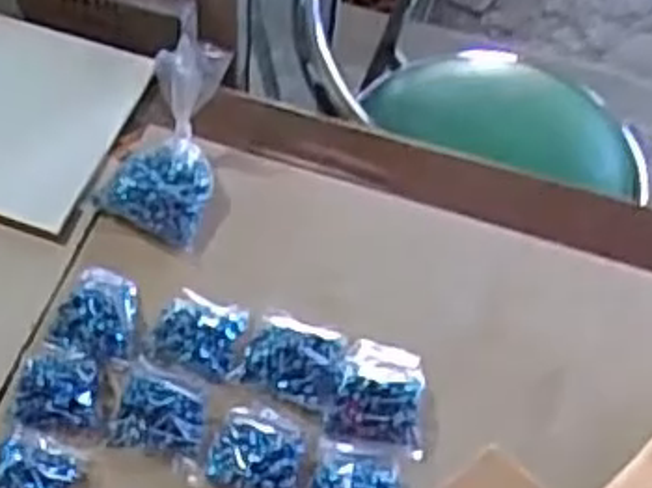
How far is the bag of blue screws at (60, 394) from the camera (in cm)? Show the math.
Edge pixels: (15, 383), (109, 407)
Real size ~ 6.8 cm
Apparent size = sqrt((109 - 15)**2 + (407 - 383)**2) = 97 px
Focal length ~ 1070 px
Depth = focal length * real size / apparent size = 1070 * 6.8 / 97 = 75.0 cm
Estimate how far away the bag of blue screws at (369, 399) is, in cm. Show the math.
Edge pixels: (395, 347), (371, 445)
Real size ~ 7.0 cm
Apparent size = sqrt((395 - 371)**2 + (445 - 347)**2) = 101 px
Depth = focal length * real size / apparent size = 1070 * 7.0 / 101 = 74.2 cm
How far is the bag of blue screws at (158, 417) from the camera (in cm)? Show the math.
Edge pixels: (117, 403), (206, 421)
Real size ~ 6.3 cm
Apparent size = sqrt((206 - 117)**2 + (421 - 403)**2) = 91 px
Depth = focal length * real size / apparent size = 1070 * 6.3 / 91 = 74.1 cm
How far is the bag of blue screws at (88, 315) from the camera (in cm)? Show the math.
Edge pixels: (57, 307), (138, 340)
Real size ~ 6.4 cm
Apparent size = sqrt((138 - 57)**2 + (340 - 307)**2) = 87 px
Depth = focal length * real size / apparent size = 1070 * 6.4 / 87 = 78.7 cm
